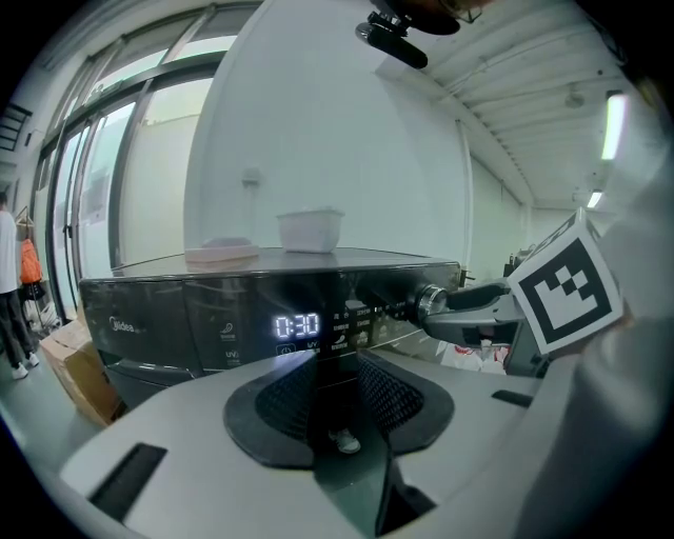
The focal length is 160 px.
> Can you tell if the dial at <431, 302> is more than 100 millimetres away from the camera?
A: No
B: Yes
B
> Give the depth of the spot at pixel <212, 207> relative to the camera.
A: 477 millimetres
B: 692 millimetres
B
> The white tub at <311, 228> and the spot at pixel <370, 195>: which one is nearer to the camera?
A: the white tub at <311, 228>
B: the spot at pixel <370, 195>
A
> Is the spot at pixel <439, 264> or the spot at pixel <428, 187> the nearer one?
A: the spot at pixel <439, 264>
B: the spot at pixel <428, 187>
A
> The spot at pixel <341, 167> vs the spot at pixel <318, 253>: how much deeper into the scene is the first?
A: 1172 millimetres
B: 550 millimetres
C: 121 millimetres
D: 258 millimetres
B
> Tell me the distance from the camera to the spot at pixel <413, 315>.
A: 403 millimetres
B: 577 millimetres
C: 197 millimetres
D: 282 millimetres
C
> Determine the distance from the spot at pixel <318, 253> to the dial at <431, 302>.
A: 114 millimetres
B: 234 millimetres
B
